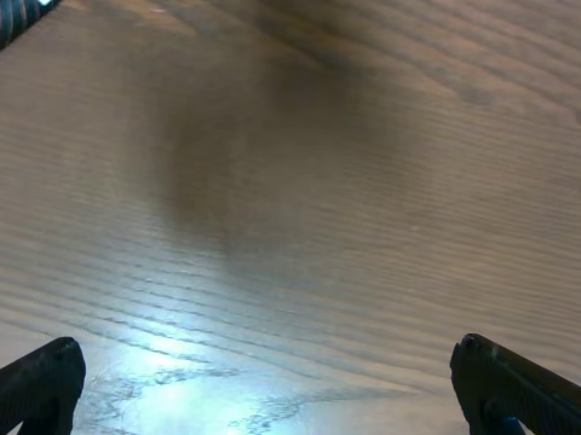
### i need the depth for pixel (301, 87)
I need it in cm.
23.3 cm

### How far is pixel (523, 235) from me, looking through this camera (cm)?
25.7 cm

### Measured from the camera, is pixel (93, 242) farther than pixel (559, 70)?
no

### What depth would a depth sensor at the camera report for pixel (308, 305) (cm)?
23.1 cm

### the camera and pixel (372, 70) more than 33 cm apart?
no

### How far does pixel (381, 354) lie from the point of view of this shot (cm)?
23.9 cm

